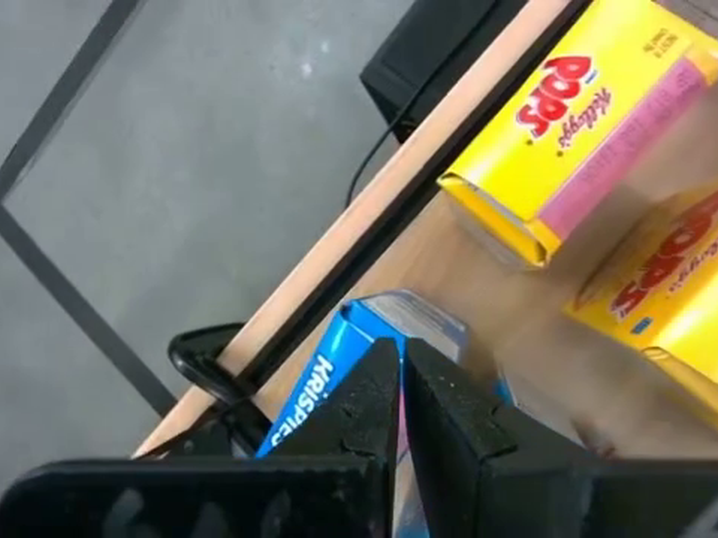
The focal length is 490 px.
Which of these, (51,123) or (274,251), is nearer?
(274,251)

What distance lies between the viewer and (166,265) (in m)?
1.307

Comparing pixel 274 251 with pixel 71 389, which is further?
pixel 71 389

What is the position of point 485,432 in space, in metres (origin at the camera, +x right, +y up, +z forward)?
(0.017, -0.022, 0.064)

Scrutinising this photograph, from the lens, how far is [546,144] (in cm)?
12.9

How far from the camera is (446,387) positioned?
79 mm

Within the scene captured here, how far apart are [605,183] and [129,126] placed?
143.2 centimetres

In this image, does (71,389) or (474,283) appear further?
(71,389)

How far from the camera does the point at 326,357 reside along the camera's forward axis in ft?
0.492

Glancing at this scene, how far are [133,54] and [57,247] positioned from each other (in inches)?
23.25

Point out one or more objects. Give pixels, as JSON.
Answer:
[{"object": "rearmost blue box", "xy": [323, 392]}]

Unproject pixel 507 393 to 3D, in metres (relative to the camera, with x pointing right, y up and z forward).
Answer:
(0.061, -0.051, 0.197)

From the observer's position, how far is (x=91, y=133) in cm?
135.6

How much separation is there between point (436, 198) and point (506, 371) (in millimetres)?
96

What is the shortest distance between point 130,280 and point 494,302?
1.290m

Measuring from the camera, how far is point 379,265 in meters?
0.266

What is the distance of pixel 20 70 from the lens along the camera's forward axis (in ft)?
4.632

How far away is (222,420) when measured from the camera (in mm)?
319
